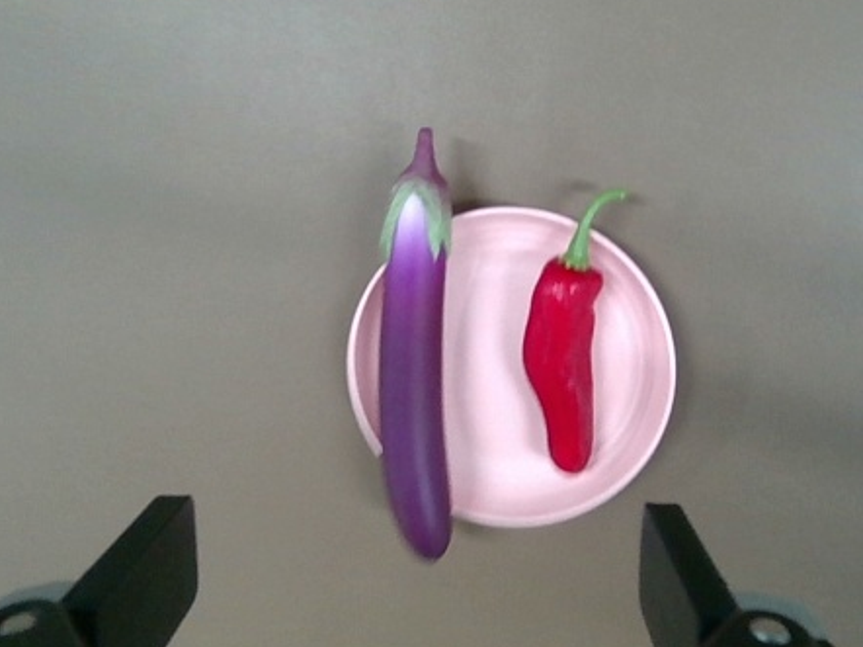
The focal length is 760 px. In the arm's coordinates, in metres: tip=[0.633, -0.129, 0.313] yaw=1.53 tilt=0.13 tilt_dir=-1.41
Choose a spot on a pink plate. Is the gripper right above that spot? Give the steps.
Pink plate: pixel (506, 477)
Spot straight below the gripper: (516, 302)
Offset right in the image ≈ -0.007 m
Offset up in the image ≈ -0.114 m
Image right, in the arm's axes = (cos(yaw), sin(yaw)) = (cos(1.53), sin(1.53)) = (0.041, 0.999)
Image up, in the arm's axes = (-sin(yaw), cos(yaw)) = (-0.999, 0.041)
Move = offset right · image right + offset up · image up = -0.007 · (0.041, 0.999) + (-0.114) · (-0.999, 0.041) = (0.114, -0.012) m
New position = tip + move = (0.633, -0.129) + (0.114, -0.012) = (0.747, -0.141) m
Distance to move = √(0.114² + (-0.012)²) = 0.115 m
Lined up (within 0.02 m)? 0.115 ≥ 0.02, so no
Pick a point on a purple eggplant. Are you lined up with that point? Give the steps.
Purple eggplant: pixel (414, 231)
Spot straight below the gripper: (516, 302)
Offset right in the image ≈ -0.049 m
Offset up in the image ≈ 0.049 m
Image right, in the arm's axes = (cos(yaw), sin(yaw)) = (cos(1.53), sin(1.53)) = (0.041, 0.999)
Image up, in the arm's axes = (-sin(yaw), cos(yaw)) = (-0.999, 0.041)
Move = offset right · image right + offset up · image up = -0.049 · (0.041, 0.999) + 0.049 · (-0.999, 0.041) = (-0.051, -0.047) m
New position = tip + move = (0.633, -0.129) + (-0.051, -0.047) = (0.582, -0.176) m
Distance to move = √((-0.051)² + (-0.047)²) = 0.069 m
Lined up (within 0.02 m)? 0.069 ≥ 0.02, so no
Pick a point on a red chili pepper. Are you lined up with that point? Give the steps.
Red chili pepper: pixel (553, 348)
Spot straight below the gripper: (516, 302)
Offset right in the image ≈ 0.024 m
Offset up in the image ≈ -0.022 m
Image right, in the arm's axes = (cos(yaw), sin(yaw)) = (cos(1.53), sin(1.53)) = (0.041, 0.999)
Image up, in the arm's axes = (-sin(yaw), cos(yaw)) = (-0.999, 0.041)
Move = offset right · image right + offset up · image up = 0.024 · (0.041, 0.999) + (-0.022) · (-0.999, 0.041) = (0.023, 0.023) m
New position = tip + move = (0.633, -0.129) + (0.023, 0.023) = (0.656, -0.106) m
Distance to move = √(0.023² + 0.023²) = 0.033 m
Lined up (within 0.02 m)? 0.033 ≥ 0.02, so no
